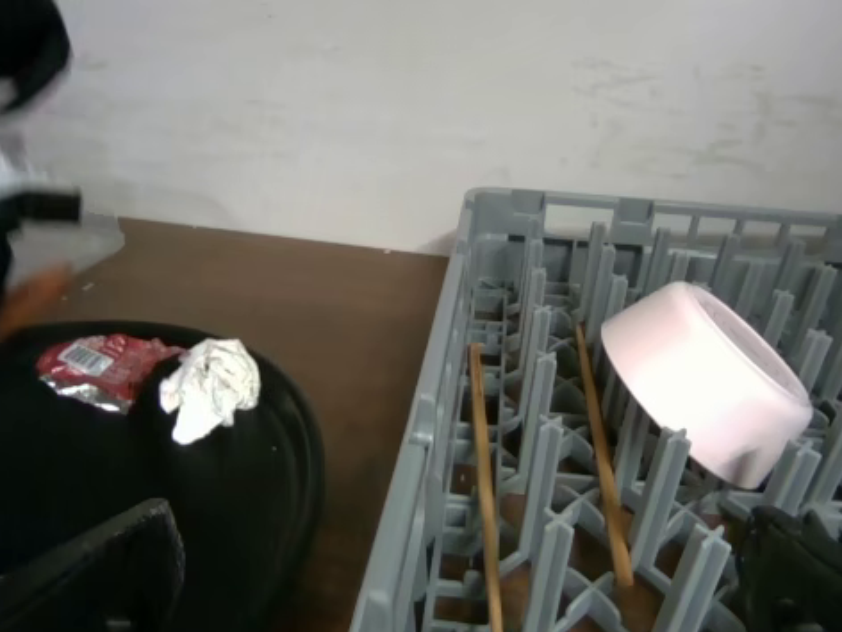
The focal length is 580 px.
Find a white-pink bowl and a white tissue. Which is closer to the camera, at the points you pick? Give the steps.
White-pink bowl: pixel (707, 382), depth ≈ 27.7 cm
White tissue: pixel (211, 388), depth ≈ 37.5 cm
Comparison: 27.7 < 37.5
Answer: white-pink bowl
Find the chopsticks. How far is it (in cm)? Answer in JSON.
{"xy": [484, 482], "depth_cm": 31.5}
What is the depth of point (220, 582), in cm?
28.2
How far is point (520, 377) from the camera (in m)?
0.416
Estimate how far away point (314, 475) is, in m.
0.326
